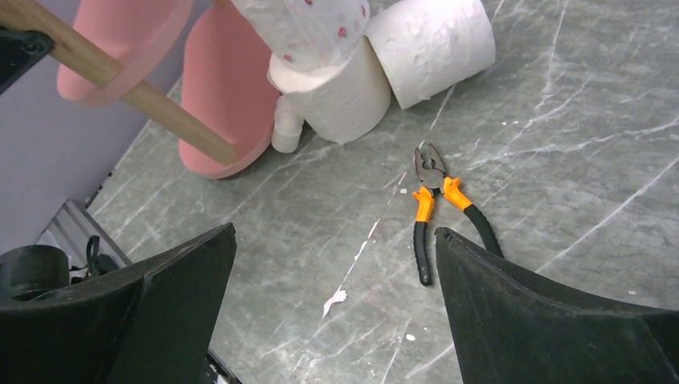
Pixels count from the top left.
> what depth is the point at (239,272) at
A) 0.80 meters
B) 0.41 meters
B
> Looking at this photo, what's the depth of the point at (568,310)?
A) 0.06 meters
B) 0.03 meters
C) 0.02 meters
A
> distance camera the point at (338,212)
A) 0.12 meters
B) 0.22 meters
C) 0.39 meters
C
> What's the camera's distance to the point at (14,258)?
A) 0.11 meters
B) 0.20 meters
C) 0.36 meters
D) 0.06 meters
C
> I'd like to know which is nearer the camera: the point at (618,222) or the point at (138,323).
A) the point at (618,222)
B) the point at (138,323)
B
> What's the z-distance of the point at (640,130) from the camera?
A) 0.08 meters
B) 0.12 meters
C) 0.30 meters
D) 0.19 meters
C
